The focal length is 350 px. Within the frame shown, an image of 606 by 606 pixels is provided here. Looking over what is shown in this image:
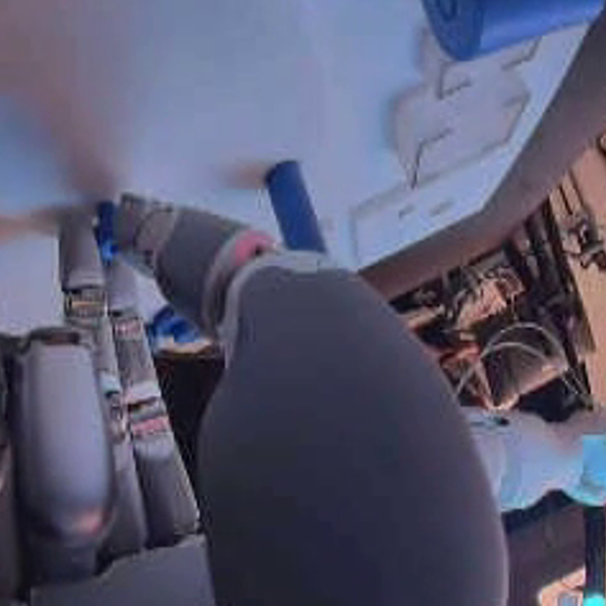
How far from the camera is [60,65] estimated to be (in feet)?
0.227

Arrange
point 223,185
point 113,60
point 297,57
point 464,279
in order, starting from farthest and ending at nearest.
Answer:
point 464,279 > point 223,185 > point 297,57 > point 113,60

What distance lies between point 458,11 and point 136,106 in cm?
10.6

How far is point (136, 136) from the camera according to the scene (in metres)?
0.106

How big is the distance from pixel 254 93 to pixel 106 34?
0.057 meters

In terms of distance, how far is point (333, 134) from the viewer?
16.1 cm

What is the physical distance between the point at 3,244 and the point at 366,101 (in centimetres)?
16.8

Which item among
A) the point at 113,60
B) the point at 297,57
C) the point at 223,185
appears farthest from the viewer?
the point at 223,185

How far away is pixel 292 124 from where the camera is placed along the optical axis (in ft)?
0.467

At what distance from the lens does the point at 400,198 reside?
0.244m

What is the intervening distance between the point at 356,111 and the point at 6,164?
0.469 feet

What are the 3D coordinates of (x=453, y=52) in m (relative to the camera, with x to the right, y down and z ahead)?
(0.055, -0.068, 0.106)

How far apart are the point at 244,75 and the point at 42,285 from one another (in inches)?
5.41

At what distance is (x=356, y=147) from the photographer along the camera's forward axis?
179mm

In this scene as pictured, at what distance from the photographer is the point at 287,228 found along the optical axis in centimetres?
14.8

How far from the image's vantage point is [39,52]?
63 millimetres

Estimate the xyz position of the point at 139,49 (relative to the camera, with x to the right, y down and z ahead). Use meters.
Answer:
(-0.042, -0.059, 0.081)

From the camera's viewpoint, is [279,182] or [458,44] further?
[279,182]

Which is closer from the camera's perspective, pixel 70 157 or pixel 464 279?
pixel 70 157

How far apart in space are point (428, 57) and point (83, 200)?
0.502 ft

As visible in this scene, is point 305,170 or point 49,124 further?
point 305,170

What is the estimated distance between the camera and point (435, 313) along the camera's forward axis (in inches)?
65.09

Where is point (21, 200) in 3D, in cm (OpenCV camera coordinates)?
(-10.1, -3.4, 9.7)
